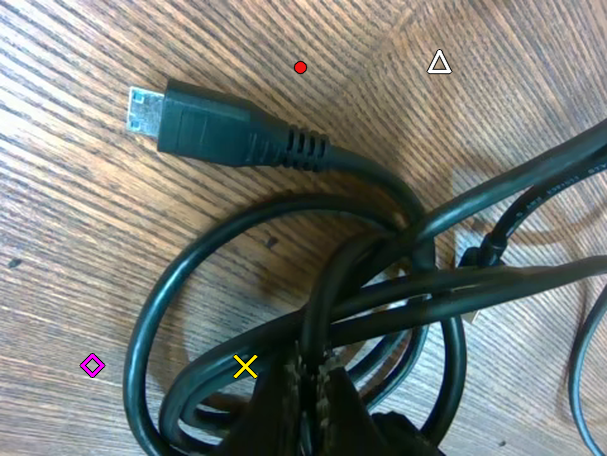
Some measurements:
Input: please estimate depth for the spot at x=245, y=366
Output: around 10.7 centimeters
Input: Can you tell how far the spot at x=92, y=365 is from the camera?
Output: around 11.9 centimeters
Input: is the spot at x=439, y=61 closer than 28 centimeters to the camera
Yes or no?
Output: yes
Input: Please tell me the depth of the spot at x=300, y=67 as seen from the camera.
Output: around 10.1 centimeters
